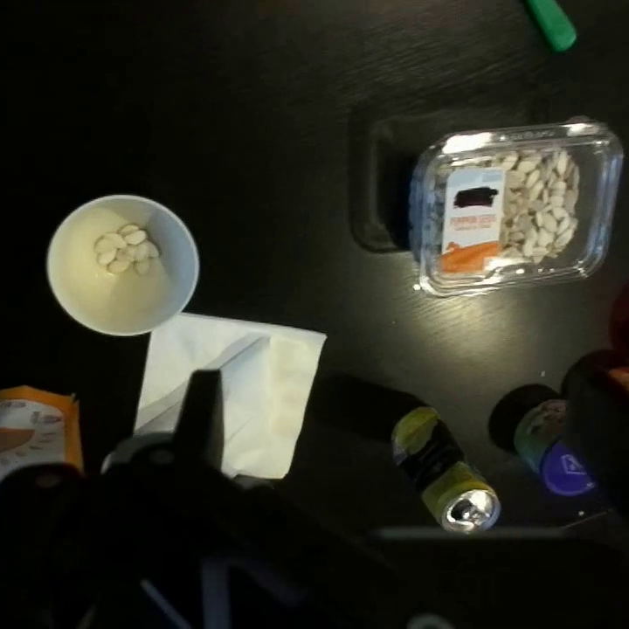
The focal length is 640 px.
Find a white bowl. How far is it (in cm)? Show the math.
Pixel: (126, 301)
Edge pixels: (58, 303), (185, 225)
Span in pixels = √((185 − 58)² + (303 − 225)²) = 149 px
Physical span ≈ 11.7 cm
Depth = focal length × physical span / span in pixels = 640 × 11.7 / 149 = 50.3 cm
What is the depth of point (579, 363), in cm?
70.5
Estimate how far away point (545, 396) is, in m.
0.714
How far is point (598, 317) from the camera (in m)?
0.687
